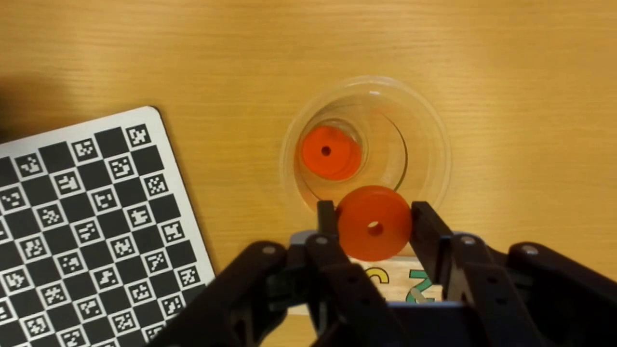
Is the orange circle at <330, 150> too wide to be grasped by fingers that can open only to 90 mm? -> No.
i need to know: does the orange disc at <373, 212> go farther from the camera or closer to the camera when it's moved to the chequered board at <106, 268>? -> Farther.
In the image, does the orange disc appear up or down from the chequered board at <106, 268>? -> Up.
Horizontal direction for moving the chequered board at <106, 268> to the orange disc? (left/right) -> Right.
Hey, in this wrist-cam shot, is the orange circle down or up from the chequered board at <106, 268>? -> Up.
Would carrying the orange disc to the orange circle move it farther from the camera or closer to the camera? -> Farther.
